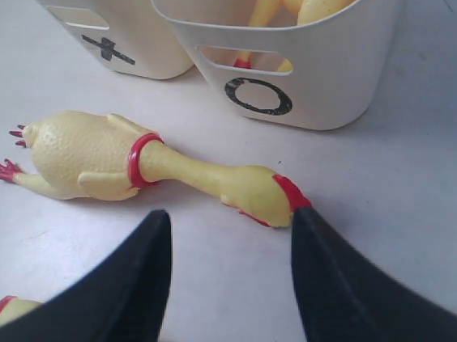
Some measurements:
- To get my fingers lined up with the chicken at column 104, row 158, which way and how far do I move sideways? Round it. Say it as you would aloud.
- Eleven centimetres to the left
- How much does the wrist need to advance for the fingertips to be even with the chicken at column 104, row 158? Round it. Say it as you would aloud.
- Twenty-three centimetres
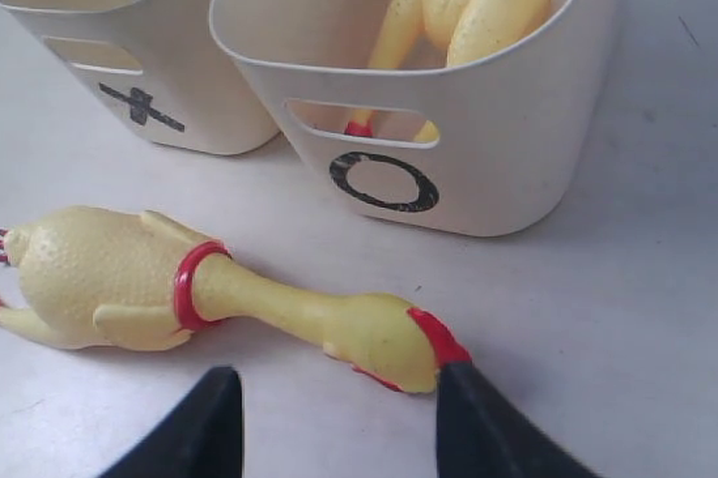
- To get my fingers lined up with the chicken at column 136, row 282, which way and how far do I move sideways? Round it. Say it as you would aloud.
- Eleven centimetres to the left
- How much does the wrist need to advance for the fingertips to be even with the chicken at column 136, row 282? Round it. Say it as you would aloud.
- Twenty-three centimetres
